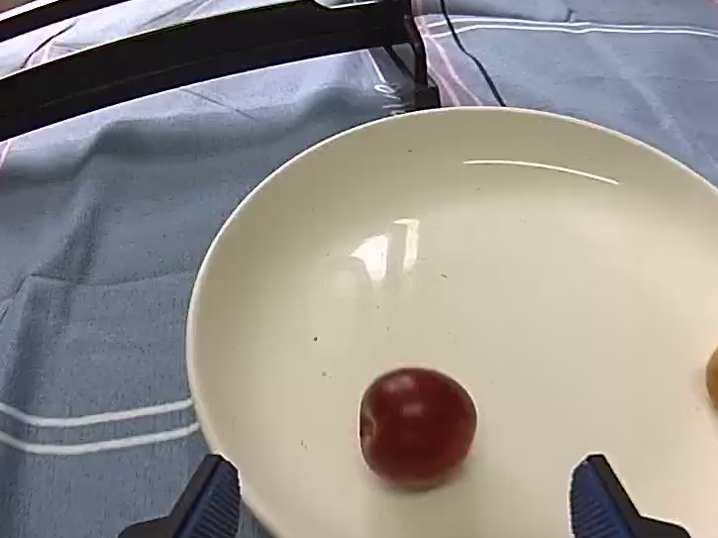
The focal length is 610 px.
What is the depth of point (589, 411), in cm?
22.7
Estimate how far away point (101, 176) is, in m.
0.32
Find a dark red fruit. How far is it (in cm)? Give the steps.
Location: (414, 415)
Edges: (418, 369), (418, 486)
Size in pixels = 486 - 369 = 117 px
Real size ≈ 3.9 cm
Distance = focal length · real size / size in pixels = 610 · 3.9 / 117 = 20.3 cm
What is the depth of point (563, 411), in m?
0.23
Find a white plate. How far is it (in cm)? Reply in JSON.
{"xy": [541, 259], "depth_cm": 27.8}
